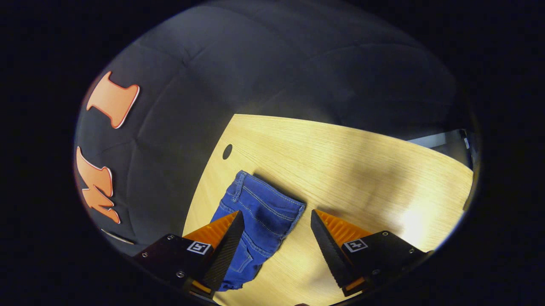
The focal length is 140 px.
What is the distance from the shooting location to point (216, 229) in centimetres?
9.5

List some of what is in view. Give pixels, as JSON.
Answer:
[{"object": "waist", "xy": [268, 204]}]

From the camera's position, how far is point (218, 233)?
0.292 ft
